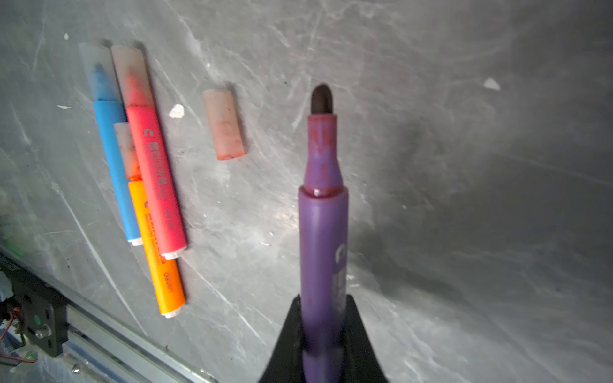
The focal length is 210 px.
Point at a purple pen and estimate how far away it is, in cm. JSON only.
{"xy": [322, 193], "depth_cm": 5.7}
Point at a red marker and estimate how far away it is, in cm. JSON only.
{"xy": [128, 59], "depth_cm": 13.6}
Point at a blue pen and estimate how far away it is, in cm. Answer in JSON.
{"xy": [96, 57], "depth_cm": 14.7}
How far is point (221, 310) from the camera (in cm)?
16.0
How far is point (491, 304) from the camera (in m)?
0.10
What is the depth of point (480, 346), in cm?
10.8
